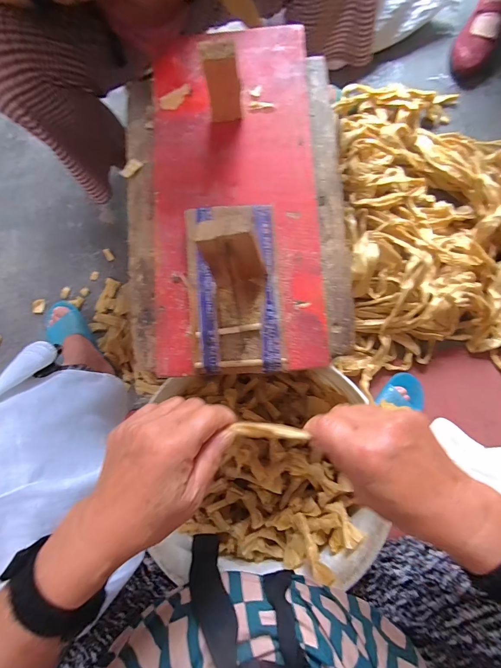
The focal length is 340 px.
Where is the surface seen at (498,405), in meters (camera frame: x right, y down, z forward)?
(0.529, 0.152, 0.729)

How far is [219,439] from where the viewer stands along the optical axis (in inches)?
10.83

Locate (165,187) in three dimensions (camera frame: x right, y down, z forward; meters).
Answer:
(-0.090, -0.154, 0.360)

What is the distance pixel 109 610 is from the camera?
0.33 m

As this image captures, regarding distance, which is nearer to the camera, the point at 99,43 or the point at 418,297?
the point at 99,43

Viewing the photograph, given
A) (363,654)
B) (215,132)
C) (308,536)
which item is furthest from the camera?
(308,536)

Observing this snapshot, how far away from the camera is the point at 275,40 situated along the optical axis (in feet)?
1.24

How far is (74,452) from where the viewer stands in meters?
0.38

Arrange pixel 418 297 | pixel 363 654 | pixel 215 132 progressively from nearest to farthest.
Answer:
pixel 363 654
pixel 215 132
pixel 418 297

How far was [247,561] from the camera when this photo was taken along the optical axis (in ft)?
1.51

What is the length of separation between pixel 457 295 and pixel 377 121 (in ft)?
1.44

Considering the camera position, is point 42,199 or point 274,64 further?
point 42,199

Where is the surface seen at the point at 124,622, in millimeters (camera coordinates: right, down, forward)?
(-124, 283, 336)

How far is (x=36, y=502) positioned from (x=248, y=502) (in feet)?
0.81

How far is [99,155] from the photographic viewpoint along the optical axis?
0.67 m

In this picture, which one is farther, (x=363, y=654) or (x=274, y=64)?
(x=274, y=64)

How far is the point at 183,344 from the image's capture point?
0.34 m

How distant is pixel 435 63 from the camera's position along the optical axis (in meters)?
0.88

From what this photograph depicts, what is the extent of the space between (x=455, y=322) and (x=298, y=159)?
1.714 feet

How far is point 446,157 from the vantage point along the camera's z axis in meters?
0.74

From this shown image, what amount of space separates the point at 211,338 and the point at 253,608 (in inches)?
9.84

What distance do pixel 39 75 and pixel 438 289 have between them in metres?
0.74

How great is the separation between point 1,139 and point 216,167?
2.971 ft
